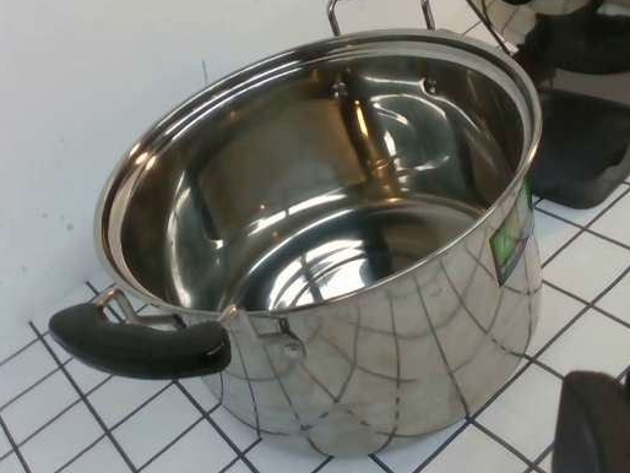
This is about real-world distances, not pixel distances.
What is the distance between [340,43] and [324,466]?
0.26 meters

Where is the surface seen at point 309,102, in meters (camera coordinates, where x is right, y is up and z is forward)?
(-0.004, 0.089, 0.489)

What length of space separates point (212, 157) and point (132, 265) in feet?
0.39

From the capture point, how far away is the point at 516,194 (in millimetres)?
317

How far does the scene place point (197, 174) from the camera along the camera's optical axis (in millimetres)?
474

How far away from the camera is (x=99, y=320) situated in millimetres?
289

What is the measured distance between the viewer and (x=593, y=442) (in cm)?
9.2

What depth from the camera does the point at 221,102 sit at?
1.559ft

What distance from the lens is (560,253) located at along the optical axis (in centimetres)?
46.0

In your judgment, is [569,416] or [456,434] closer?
[569,416]

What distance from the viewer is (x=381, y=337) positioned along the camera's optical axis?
0.32 m

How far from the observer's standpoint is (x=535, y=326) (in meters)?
0.41

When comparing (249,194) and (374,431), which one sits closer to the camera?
(374,431)

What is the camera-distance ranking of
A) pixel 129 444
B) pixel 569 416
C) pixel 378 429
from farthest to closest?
1. pixel 129 444
2. pixel 378 429
3. pixel 569 416

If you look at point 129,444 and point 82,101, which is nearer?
point 129,444

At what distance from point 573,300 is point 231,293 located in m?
0.22

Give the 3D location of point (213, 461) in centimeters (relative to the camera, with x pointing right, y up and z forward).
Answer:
(-5.7, -12.7, 42.1)

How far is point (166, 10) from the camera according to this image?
0.55 meters

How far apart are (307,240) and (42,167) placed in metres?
0.20

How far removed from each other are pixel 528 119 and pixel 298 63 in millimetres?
175

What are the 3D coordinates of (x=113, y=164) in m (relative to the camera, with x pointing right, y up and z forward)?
(-0.154, 0.055, 0.571)

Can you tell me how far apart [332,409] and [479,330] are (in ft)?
0.26

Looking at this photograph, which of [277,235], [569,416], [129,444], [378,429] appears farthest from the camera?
[277,235]
